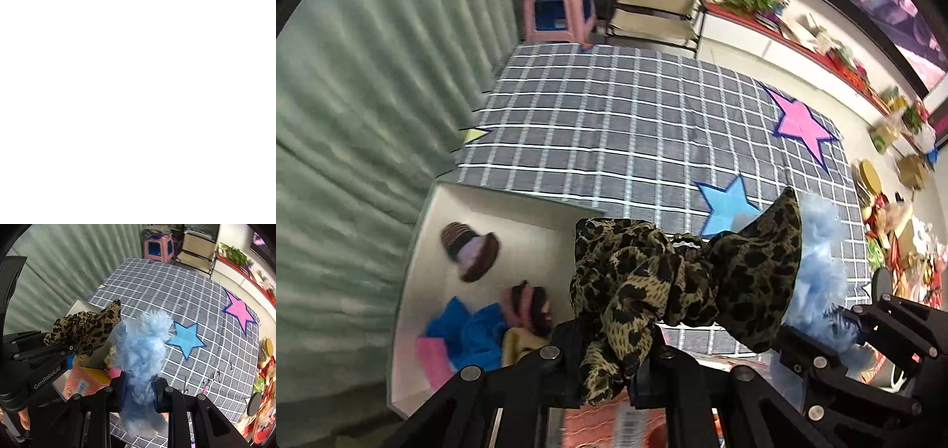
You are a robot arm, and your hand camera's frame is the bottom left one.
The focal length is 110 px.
Q1. Report the depth value at pixel <145, 305>.
(A) 0.185 m
(B) 0.370 m
A1. B

Q2. Estimate the depth separation of pixel <76, 309> relative to pixel <172, 381>.
(A) 0.023 m
(B) 0.096 m
(C) 0.047 m
A2. C

Q3. What is the distance between the camera and the fluffy light-blue scrunchie located at <143, 351>?
(A) 0.098 m
(B) 0.051 m
A3. A

